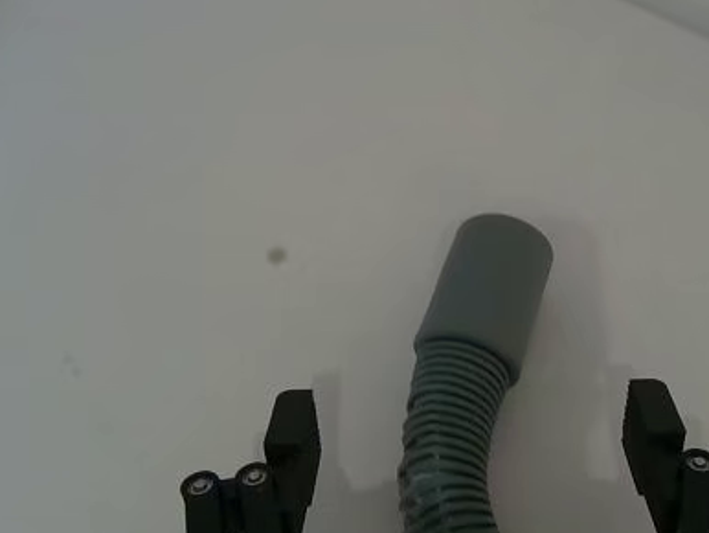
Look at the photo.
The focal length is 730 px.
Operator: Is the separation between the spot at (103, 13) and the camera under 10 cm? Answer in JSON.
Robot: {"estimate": false}
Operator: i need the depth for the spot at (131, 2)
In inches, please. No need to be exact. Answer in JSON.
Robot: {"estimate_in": 12}
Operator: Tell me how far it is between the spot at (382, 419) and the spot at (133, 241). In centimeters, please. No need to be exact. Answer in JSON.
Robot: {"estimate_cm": 10}
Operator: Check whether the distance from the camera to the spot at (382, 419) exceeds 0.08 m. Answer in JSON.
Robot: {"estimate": true}
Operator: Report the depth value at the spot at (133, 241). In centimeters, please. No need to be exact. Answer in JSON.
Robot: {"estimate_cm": 23}
